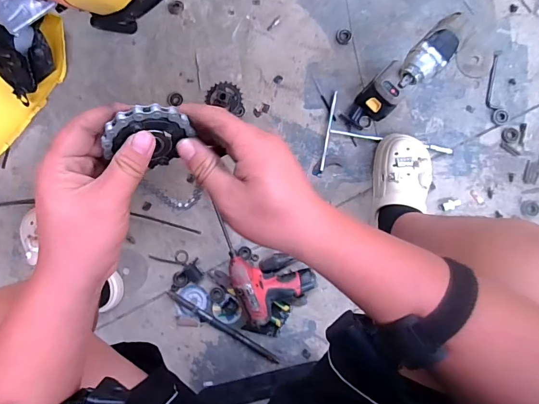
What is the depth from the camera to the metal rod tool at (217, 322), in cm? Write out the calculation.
Edge pixels: (168, 294), (279, 361)
True size parallel to the image plane ≈ 29.6 cm
Size in pixels = sqrt((279 - 168)^2 + (361 - 294)^2) = 130 px
Focal length ≈ 370 px
Distance from the camera = focal length * true size / size in pixels = 370 * 29.6 / 130 = 84.2 cm
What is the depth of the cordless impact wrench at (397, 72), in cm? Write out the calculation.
Edge pixels: (346, 122), (465, 20)
True size parallel to the image plane ≈ 31.3 cm
Size in pixels = sqrt((465 - 346)^2 + (122 - 20)^2) = 157 px
Distance from the camera = focal length * true size / size in pixels = 370 * 31.3 / 157 = 73.8 cm
